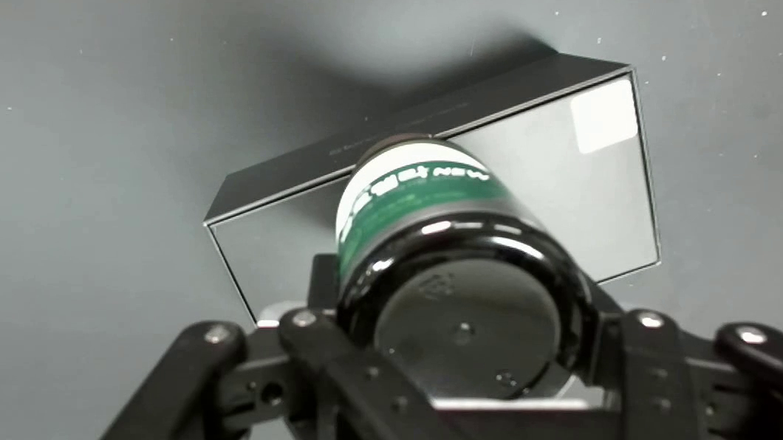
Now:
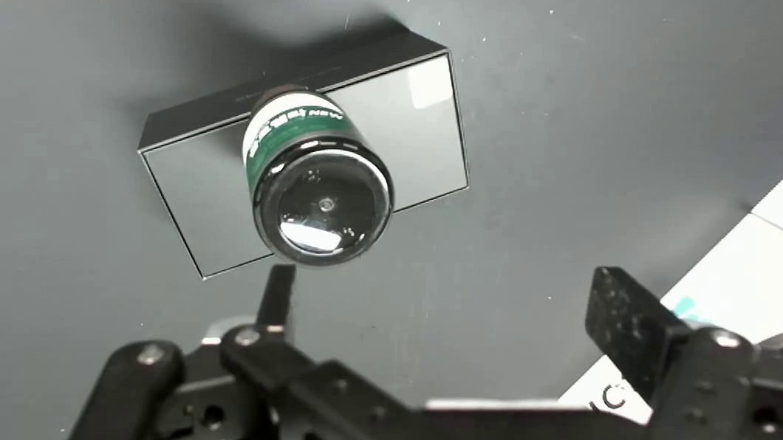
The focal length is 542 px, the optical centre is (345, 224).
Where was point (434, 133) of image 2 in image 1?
[609, 187]
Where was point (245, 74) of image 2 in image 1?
[342, 121]
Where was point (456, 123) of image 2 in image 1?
[642, 173]
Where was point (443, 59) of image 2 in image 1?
[623, 81]
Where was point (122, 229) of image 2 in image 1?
[197, 314]
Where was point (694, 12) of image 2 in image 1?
out of view
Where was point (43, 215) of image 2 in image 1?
[109, 297]
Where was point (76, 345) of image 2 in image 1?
out of view
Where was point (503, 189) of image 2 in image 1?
[690, 259]
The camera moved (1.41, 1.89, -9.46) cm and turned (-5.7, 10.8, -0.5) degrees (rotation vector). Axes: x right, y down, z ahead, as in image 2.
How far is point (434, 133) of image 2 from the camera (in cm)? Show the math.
In image 1: (609, 187)
Lens distortion: small
Without the rotation = (609, 187) rotated by (5.7, -10.8, 0.5) degrees = (495, 138)
Shift in x = 495 - 434 = 61 px
Pixels from centre = 495 - 345 = 150 px
Depth = (focal length * move right - pixels from centre * move ahead) / shift = (542 * 1.41 - 150 * (-9.46)) / 61 = (764.22 - (-1419)) / 61 = 2183.22 / 61 = 35.8 cm
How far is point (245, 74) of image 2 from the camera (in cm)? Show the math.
In image 1: (342, 121)
Lens distortion: small
Without the rotation = (342, 121) rotated by (5.7, -10.8, 0.5) degrees = (238, 61)
Shift in y = 61 - 74 = -13 px
Pixels from centre = 61 - 224 = -163 px
Depth = (focal length * move down - pixels from centre * move ahead) / shift = (542 * 1.89 - (-163) * (-9.46)) / (-13) = (1024.38 - 1541.98) / (-13) = -517.6 / (-13) = 39.8 cm
